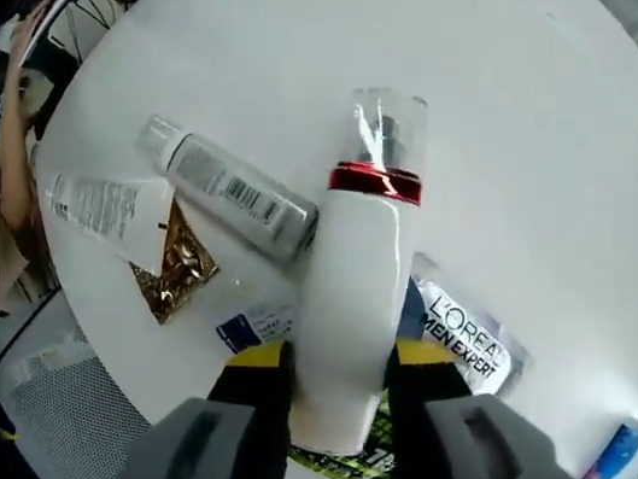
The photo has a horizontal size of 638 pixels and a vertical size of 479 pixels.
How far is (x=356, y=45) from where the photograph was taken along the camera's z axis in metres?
0.127

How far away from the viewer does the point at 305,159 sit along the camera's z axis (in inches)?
5.09

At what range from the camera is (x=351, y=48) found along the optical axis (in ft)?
0.419

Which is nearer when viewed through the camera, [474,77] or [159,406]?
[474,77]

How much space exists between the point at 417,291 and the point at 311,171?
3.20 inches

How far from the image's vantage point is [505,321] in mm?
111

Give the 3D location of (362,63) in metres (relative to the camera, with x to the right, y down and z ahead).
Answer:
(0.024, -0.107, 0.127)

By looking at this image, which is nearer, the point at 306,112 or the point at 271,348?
the point at 271,348

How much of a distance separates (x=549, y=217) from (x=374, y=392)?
5.69 inches

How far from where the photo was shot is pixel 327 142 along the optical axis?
0.128 meters

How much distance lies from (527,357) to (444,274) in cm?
9.0

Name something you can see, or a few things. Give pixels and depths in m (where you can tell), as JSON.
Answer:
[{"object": "white bottle", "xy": [350, 303], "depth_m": 0.088}, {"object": "crumpled gold foil packet", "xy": [175, 261], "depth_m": 0.135}, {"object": "dark printed sachet", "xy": [464, 345], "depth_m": 0.112}, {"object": "barcode label", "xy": [229, 190], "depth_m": 0.109}, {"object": "blue-and-white sachet", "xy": [256, 325], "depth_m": 0.129}, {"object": "white tube", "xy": [109, 206]}]

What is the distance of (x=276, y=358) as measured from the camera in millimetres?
92

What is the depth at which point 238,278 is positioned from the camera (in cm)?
13.1

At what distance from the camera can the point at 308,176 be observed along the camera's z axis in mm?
129

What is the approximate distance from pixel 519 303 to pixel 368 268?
0.342ft

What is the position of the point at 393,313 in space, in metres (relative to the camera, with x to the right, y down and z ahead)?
(0.027, 0.028, 0.089)
